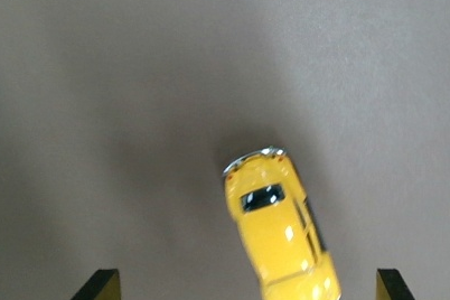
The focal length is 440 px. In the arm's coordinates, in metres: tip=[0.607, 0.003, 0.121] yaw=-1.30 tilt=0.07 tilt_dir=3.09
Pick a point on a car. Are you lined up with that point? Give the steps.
Car: at (280, 234)
Going straight down, the gripper lands at: (261, 201)
Offset right in the image ≈ 0.011 m
Offset up in the image ≈ -0.020 m
Image right, in the arm's axes = (cos(yaw), sin(yaw)) = (cos(-1.30), sin(-1.30)) = (0.267, -0.964)
Image up, in the arm's axes = (-sin(yaw), cos(yaw)) = (0.964, 0.267)
Move = offset right · image right + offset up · image up = 0.011 · (0.267, -0.964) + (-0.020) · (0.964, 0.267) = (-0.016, -0.016) m
Goal = tip + move = (0.607, 0.003) + (-0.016, -0.016) = (0.591, -0.013) m
Distance to move = √((-0.016)² + (-0.016)²) = 0.023 m
Lined up (within 0.02 m)? 0.023 ≥ 0.02, so no
